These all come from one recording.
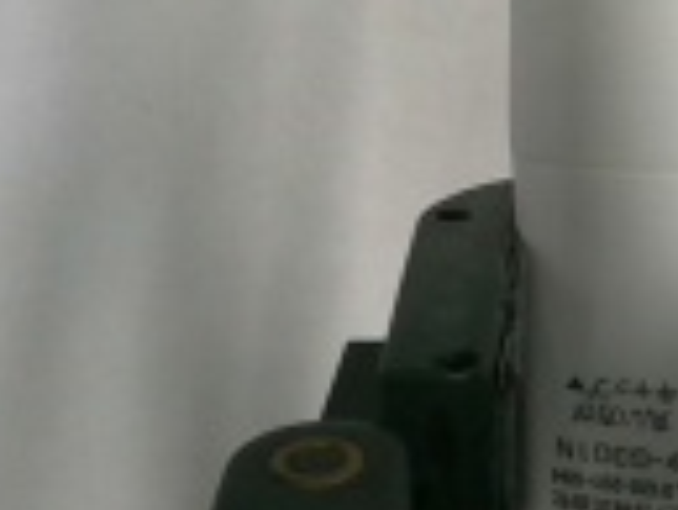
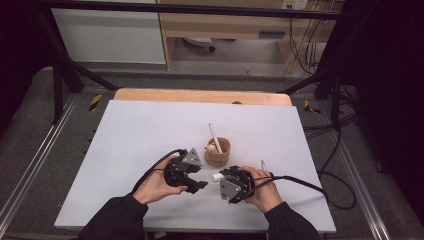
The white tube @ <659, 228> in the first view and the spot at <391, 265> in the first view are eighty-four millimetres apart.
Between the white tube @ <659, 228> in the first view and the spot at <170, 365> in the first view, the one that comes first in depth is the white tube @ <659, 228> in the first view.
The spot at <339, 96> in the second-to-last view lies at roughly one hundred fifty millimetres from the camera.
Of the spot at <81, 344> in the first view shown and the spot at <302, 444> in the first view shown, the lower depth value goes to the spot at <302, 444> in the first view shown.
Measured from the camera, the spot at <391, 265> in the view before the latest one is one hundred fifty-four millimetres away.
